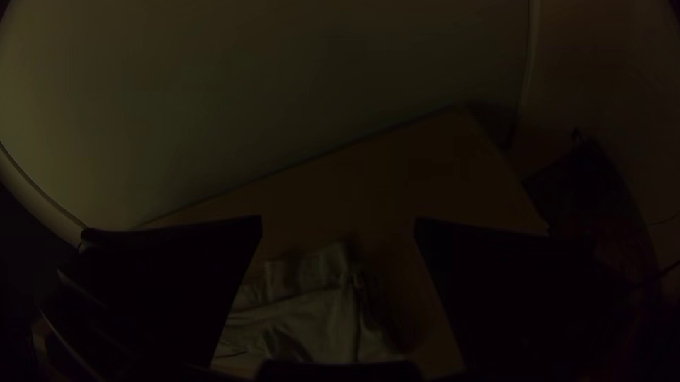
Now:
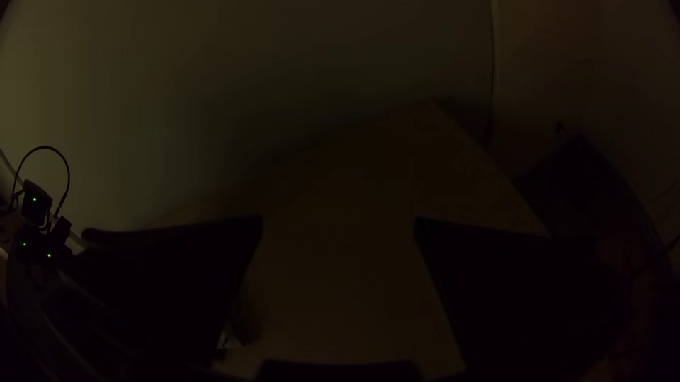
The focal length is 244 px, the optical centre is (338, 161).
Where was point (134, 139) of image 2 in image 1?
[147, 137]
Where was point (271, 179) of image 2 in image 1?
[298, 182]
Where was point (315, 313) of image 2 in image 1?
[349, 327]
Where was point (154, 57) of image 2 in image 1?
[167, 52]
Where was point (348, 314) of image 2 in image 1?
[380, 329]
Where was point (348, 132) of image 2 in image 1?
[380, 137]
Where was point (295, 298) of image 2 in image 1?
[329, 313]
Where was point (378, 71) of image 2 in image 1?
[416, 75]
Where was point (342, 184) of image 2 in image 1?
[376, 197]
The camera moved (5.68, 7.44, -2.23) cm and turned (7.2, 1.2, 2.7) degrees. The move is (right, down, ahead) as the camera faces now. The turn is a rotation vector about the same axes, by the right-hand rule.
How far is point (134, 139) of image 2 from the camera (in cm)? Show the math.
In image 1: (147, 137)
Lens distortion: too large to triangulate
Depth ≈ 45.7 cm
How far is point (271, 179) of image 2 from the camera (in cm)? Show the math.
In image 1: (298, 182)
Lens distortion: small
Without the rotation = (298, 182) rotated by (-7.2, -1.2, -2.7) degrees = (294, 216)
Parallax in y = 216 - 179 = 37 px
Pixels from centre = 216 - 161 = 55 px
Depth = (focal length · move down - pixels from centre · move ahead) / parallax = (244 · 7.44 - 55 · (-2.23)) / 37 = (1815.36 - (-122.65)) / 37 = 1938.01 / 37 = 52.4 cm
